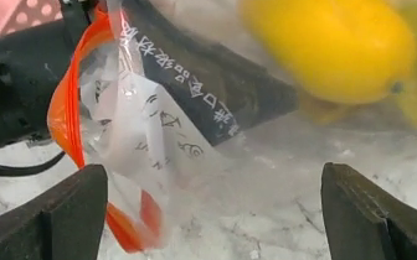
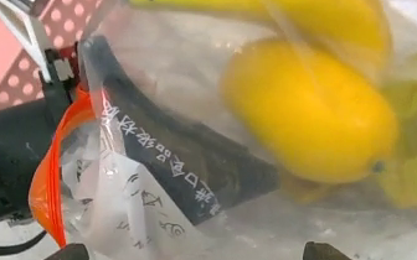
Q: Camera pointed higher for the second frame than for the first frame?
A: Yes
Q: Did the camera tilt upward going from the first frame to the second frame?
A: Yes
